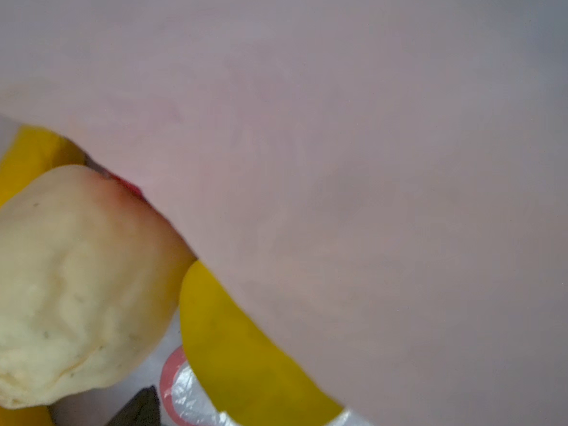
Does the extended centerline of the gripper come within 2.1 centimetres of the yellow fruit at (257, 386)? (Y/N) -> Y
